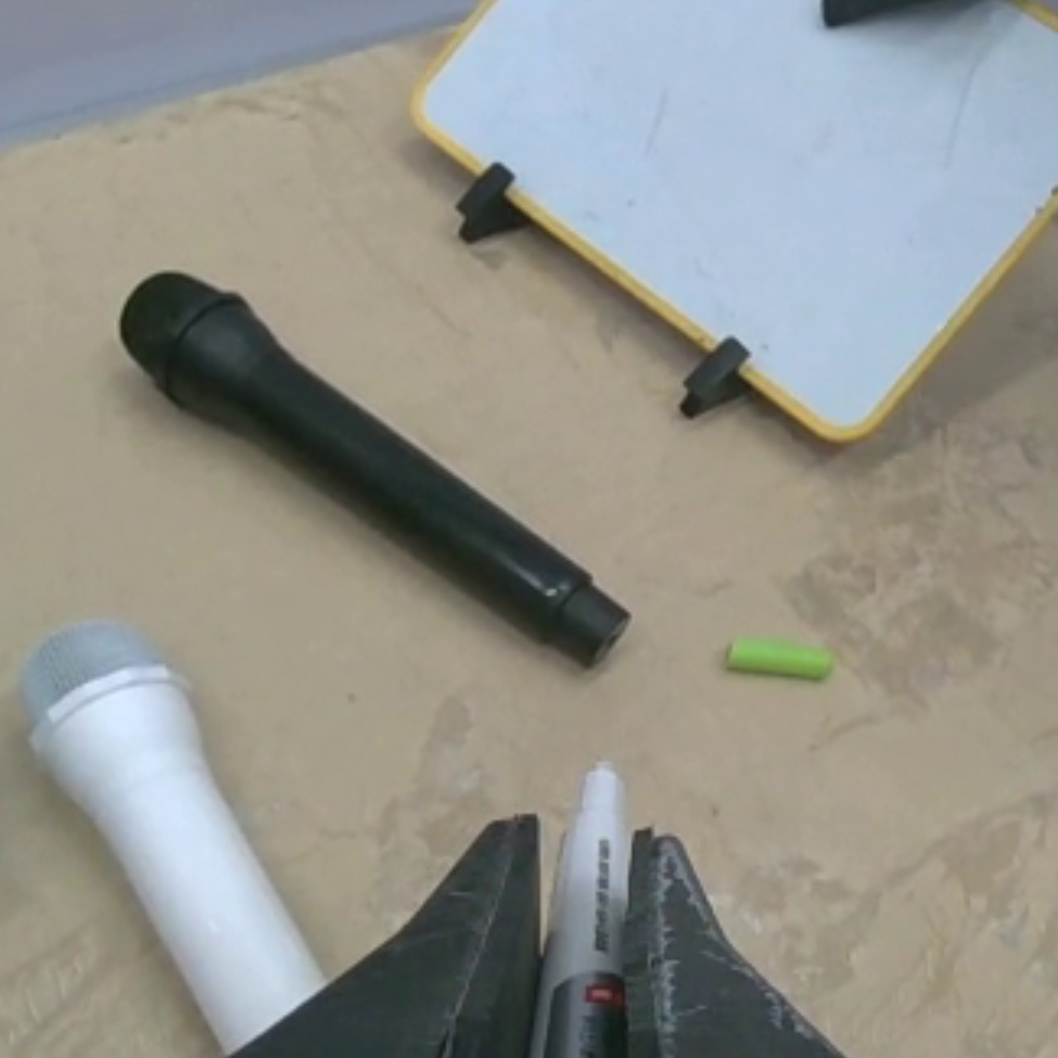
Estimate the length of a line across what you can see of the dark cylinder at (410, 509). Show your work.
Real span: about 22.9 cm
Edges: (135, 293), (601, 660)
Span in pixels = sqrt((601 - 135)^2 + (660 - 293)^2) = 593 px
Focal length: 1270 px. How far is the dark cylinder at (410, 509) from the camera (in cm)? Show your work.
Distance from the camera = focal length * real span / span in pixels = 1270 * 22.9 / 593 = 49.0 cm
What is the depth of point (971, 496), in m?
0.597
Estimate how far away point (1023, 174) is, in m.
0.559
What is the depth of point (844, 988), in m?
0.425
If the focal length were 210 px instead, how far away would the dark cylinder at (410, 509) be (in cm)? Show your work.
Distance from the camera = focal length * real span / span in pixels = 210 * 22.9 / 593 = 8.1 cm
